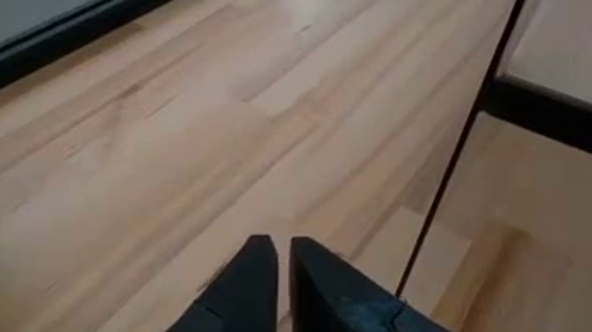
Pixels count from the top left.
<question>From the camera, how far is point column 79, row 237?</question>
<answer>268 mm.</answer>
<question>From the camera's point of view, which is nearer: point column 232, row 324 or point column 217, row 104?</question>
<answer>Point column 232, row 324.</answer>
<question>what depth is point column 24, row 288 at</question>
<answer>243 mm.</answer>
